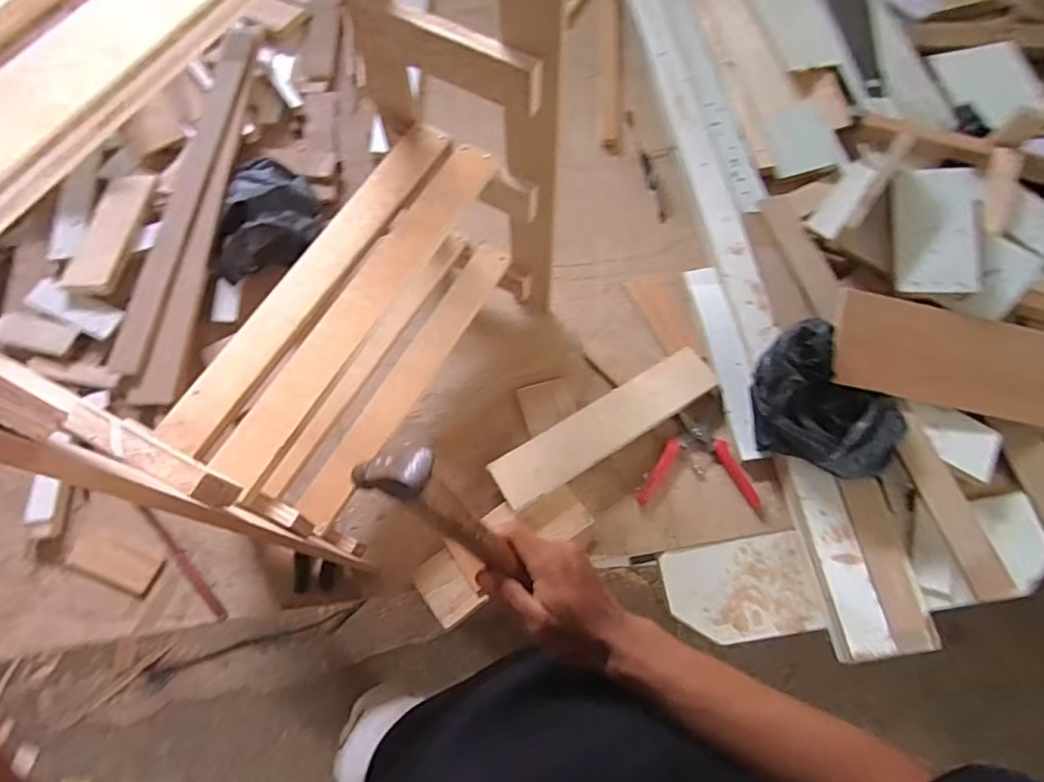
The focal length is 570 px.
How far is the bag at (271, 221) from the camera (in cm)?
84.1
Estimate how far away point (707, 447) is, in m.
0.744
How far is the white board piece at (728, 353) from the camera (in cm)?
80.0
